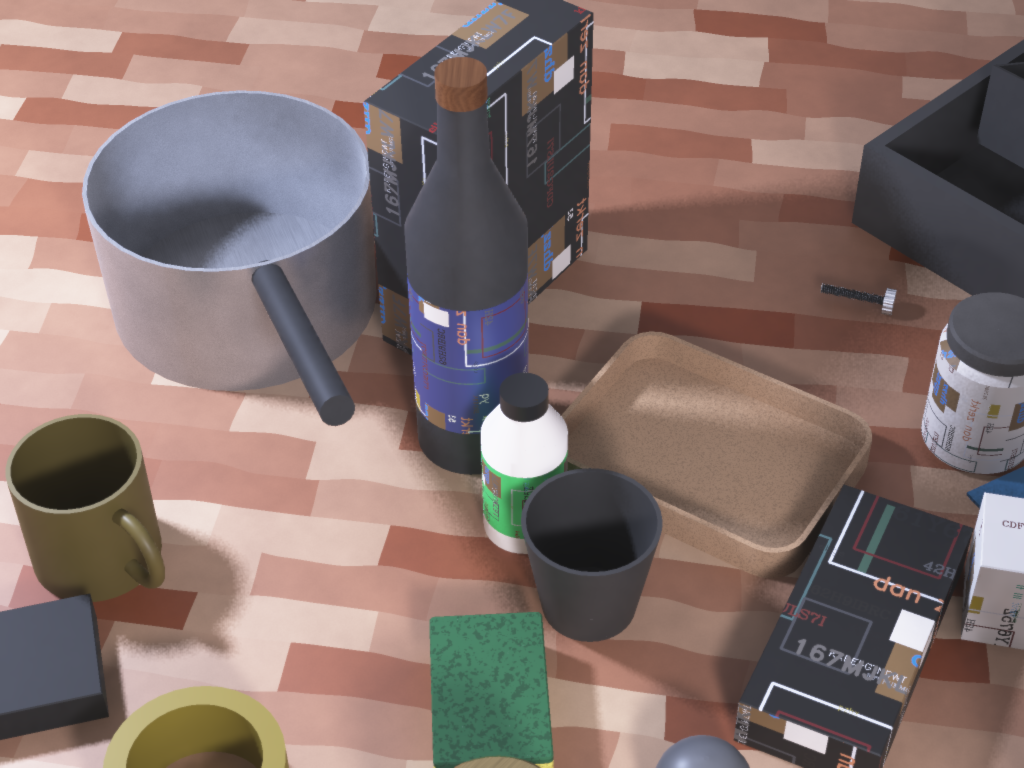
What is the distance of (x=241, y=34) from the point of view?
160.1 centimetres

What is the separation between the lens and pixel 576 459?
124.0 centimetres

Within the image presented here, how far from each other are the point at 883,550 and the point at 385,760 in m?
0.331

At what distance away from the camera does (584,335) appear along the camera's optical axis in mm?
1330

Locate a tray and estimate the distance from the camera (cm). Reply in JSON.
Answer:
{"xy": [719, 449], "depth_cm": 124.5}

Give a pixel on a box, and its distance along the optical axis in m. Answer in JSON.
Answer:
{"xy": [853, 635], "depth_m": 1.088}

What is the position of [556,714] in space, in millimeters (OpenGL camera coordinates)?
(27, -198, -1099)

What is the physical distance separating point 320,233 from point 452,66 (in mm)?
377

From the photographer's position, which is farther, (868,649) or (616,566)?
(616,566)

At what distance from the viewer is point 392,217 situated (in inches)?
48.47

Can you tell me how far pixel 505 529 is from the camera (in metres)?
1.174

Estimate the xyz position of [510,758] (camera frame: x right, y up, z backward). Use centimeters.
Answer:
(-0.1, -19.5, -95.5)

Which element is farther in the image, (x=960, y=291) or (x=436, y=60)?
(x=960, y=291)

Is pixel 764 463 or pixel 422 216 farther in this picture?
pixel 764 463

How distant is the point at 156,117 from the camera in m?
1.337

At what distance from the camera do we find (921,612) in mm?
1100

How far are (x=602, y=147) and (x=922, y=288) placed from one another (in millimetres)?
288

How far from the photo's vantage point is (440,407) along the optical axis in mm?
1197

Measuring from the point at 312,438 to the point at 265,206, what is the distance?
24.3cm
